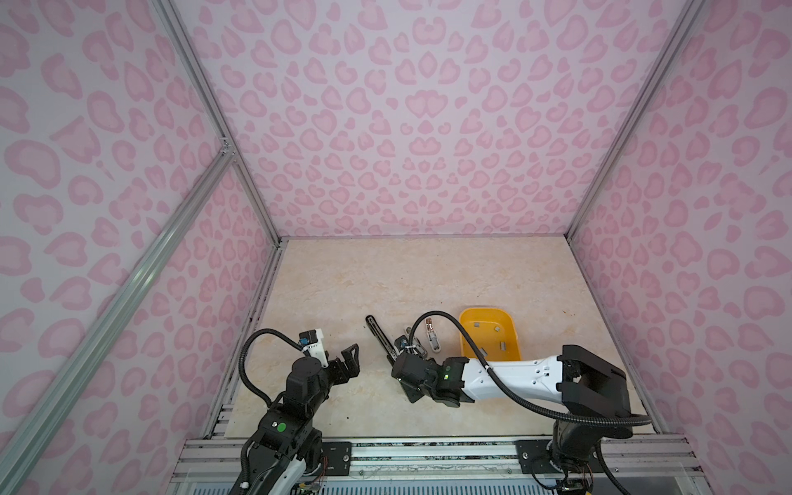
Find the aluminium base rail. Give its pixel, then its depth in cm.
(642, 463), 74.5 cm
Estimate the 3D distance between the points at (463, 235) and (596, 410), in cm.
90.1
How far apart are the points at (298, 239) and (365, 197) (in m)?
0.343
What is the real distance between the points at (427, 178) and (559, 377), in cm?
78.6
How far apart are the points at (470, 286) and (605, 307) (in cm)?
47.7
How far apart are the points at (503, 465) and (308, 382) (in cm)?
51.2
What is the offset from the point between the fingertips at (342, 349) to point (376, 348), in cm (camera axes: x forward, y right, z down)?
12.3, 7.8, 3.1
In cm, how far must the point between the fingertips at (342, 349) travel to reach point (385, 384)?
16.8
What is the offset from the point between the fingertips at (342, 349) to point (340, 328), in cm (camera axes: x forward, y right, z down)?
17.1, -4.1, -2.1
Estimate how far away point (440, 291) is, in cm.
106.9
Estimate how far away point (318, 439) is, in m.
0.672
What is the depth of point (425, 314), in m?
0.720
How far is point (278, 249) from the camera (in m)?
1.227
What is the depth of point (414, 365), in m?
0.626
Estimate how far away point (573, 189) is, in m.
1.111
